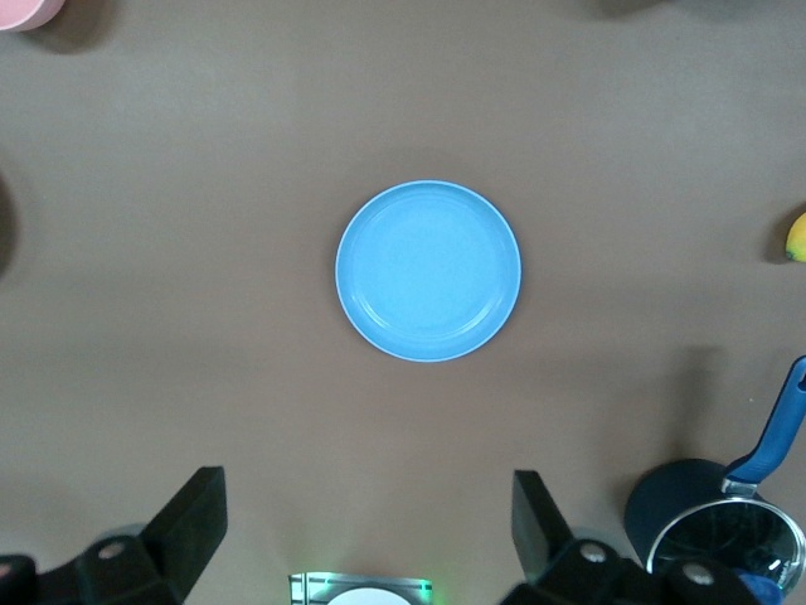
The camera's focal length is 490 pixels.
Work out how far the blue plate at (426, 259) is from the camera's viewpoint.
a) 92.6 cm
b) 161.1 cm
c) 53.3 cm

c)

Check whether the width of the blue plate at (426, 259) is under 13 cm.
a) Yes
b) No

b)

